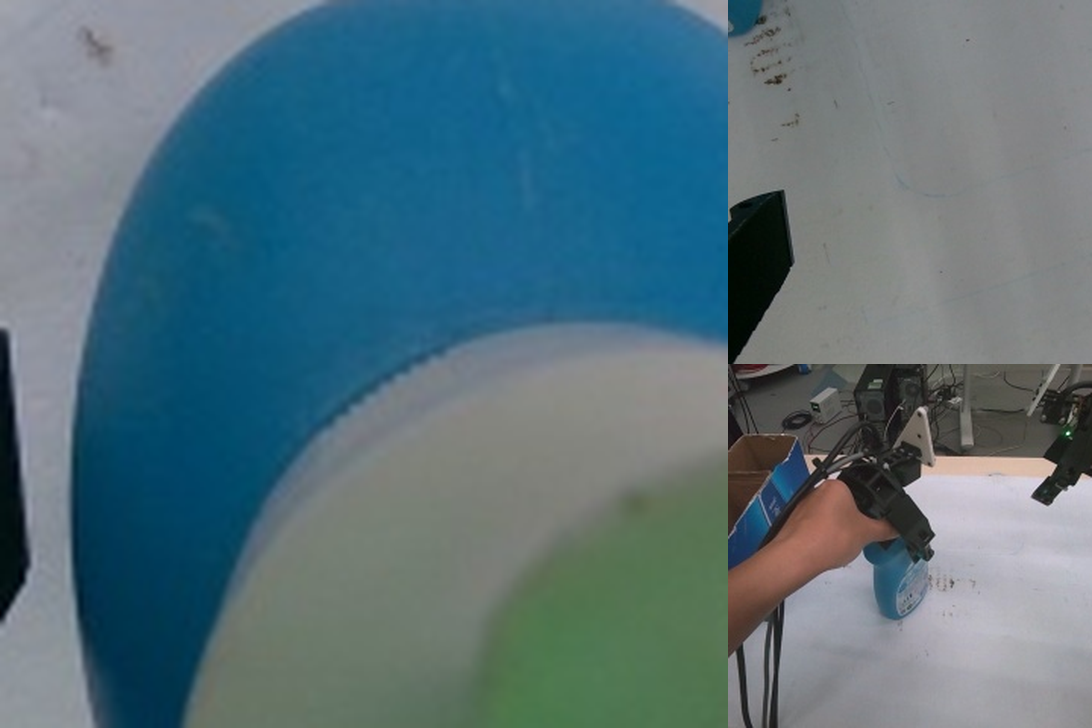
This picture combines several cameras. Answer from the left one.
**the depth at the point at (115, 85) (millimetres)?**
216 mm

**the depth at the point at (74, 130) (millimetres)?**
217 mm

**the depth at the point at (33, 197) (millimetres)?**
218 mm

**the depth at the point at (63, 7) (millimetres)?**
214 mm

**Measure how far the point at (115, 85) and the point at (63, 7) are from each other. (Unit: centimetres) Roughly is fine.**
2 cm

